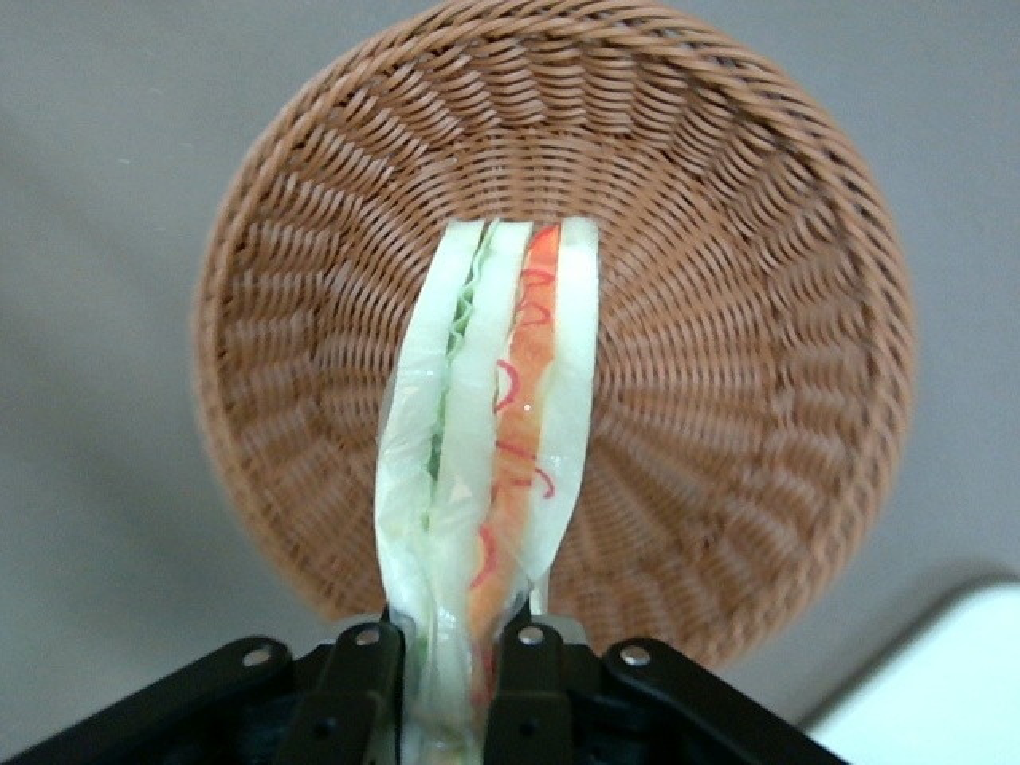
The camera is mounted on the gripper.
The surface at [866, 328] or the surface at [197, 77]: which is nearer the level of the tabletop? the surface at [197, 77]
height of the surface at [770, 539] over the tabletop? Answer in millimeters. approx. 41 millimeters
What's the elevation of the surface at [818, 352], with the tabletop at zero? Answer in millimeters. approx. 32 millimeters
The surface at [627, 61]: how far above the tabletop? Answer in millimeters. approx. 49 millimeters
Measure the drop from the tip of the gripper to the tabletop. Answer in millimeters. approx. 152 millimeters
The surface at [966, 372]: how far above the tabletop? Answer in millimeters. approx. 0 millimeters
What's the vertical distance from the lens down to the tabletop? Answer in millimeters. approx. 300 millimeters
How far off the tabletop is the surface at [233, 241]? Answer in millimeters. approx. 57 millimeters
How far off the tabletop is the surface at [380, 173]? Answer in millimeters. approx. 19 millimeters
